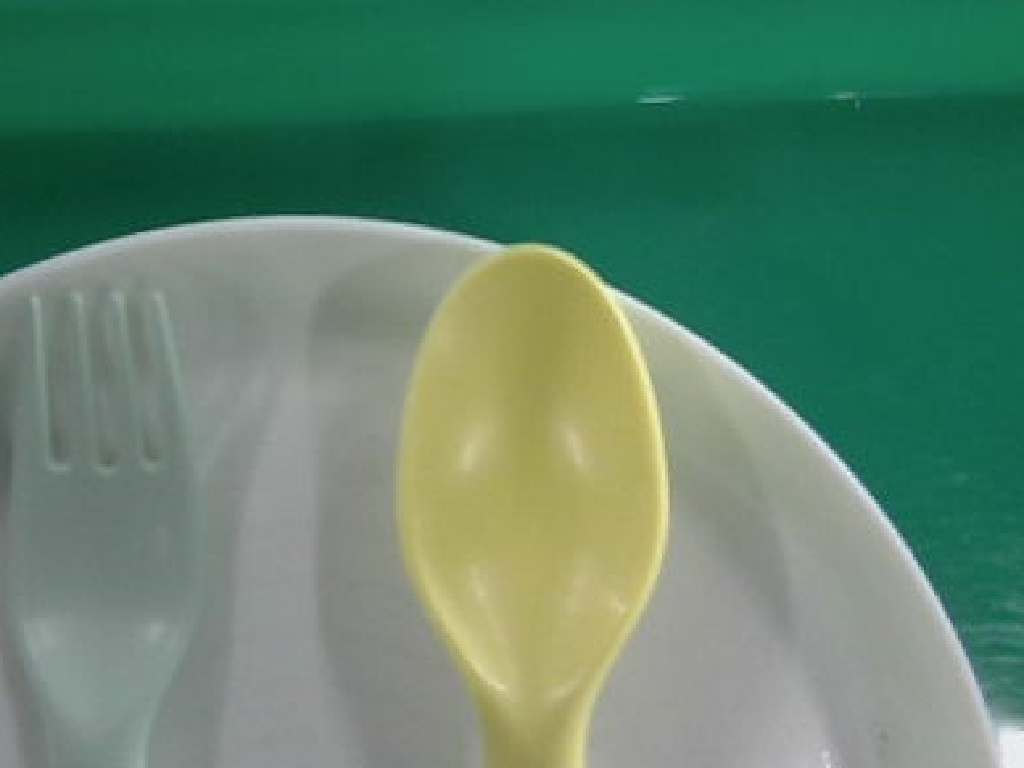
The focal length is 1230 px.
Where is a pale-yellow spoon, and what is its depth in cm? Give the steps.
Position in the image: (531, 489)
Edge pixels: (405, 558), (663, 558)
Apparent size = 663 - 405 = 258 px
Real size ≈ 3.3 cm
Depth = focal length * real size / apparent size = 1230 * 3.3 / 258 = 15.7 cm
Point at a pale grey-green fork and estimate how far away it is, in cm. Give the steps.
Position in the image: (98, 608)
Edge pixels: (1, 577), (199, 577)
Apparent size = 199 - 1 = 198 px
Real size ≈ 2.6 cm
Depth = focal length * real size / apparent size = 1230 * 2.6 / 198 = 16.2 cm
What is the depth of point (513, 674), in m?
0.15
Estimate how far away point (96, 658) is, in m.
0.16
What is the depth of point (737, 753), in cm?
17.3
